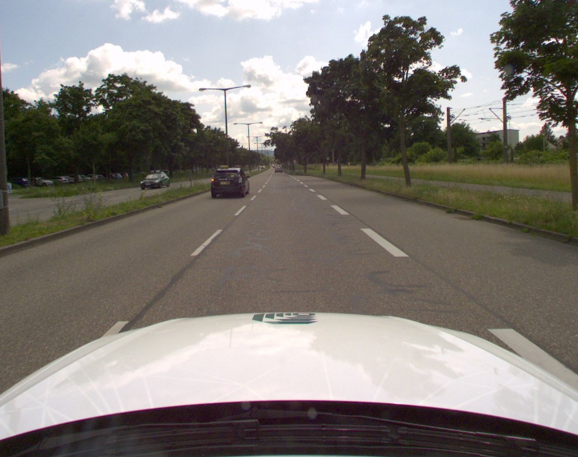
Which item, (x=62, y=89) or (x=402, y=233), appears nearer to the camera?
(x=402, y=233)

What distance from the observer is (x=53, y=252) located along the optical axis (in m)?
7.36

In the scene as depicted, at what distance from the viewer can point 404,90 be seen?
19.6 m

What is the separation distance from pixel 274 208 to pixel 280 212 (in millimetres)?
1329

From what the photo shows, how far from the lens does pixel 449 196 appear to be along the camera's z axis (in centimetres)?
1412

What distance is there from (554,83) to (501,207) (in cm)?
407

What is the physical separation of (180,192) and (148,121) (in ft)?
92.3

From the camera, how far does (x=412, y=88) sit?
1945 centimetres

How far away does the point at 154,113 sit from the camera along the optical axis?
43502 millimetres

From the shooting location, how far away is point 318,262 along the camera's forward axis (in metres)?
6.36

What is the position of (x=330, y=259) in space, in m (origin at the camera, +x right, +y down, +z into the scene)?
(0.69, 0.48, 6.64)

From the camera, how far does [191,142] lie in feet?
219

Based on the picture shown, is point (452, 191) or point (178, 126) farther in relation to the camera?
point (178, 126)

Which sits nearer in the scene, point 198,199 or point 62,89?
point 198,199

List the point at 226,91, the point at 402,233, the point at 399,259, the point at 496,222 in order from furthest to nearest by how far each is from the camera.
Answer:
the point at 226,91, the point at 496,222, the point at 402,233, the point at 399,259

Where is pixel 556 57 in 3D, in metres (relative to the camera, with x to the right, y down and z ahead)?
(6.35, -3.98, 8.78)

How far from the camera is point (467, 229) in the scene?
9455mm

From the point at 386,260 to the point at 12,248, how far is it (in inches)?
267

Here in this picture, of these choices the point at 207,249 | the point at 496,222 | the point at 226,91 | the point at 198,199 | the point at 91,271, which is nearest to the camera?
the point at 91,271

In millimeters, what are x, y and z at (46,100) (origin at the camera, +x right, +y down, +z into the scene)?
(-33510, -17278, 50221)

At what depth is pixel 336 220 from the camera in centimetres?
1126

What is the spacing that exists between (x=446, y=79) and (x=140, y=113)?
35100 millimetres

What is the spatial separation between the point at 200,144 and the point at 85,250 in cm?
6100
